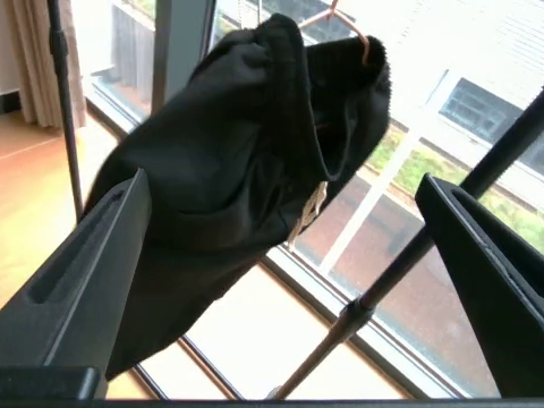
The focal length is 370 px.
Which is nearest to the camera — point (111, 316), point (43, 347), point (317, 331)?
point (43, 347)

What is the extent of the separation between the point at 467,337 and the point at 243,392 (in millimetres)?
689

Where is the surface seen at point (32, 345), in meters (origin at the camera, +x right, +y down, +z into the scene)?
(-0.053, 0.031, 0.079)

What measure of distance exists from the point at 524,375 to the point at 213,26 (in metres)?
1.255

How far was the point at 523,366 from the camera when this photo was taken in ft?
0.315

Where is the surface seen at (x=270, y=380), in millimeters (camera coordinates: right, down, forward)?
(-4, 538, 1118)

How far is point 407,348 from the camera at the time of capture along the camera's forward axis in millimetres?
1256

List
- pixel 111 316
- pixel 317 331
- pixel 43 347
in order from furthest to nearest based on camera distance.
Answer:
pixel 317 331
pixel 111 316
pixel 43 347

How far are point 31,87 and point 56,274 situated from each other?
167.6 cm

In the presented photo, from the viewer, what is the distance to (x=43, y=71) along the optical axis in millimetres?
1370

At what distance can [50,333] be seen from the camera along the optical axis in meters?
0.082

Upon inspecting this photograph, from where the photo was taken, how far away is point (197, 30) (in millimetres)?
1142

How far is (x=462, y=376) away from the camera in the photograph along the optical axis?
3.915 feet

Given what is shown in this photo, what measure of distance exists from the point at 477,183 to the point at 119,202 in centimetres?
29.8

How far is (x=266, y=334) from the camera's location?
119.6 cm

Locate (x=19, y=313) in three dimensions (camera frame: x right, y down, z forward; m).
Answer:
(-0.061, 0.026, 0.085)

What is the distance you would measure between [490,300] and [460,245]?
0.022 m

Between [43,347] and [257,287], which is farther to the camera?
[257,287]

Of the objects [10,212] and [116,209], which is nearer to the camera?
[116,209]

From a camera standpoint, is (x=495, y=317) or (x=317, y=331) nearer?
(x=495, y=317)

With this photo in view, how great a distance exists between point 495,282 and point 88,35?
67.50 inches

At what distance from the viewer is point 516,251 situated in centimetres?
11.3

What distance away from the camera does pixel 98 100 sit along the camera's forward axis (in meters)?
1.569
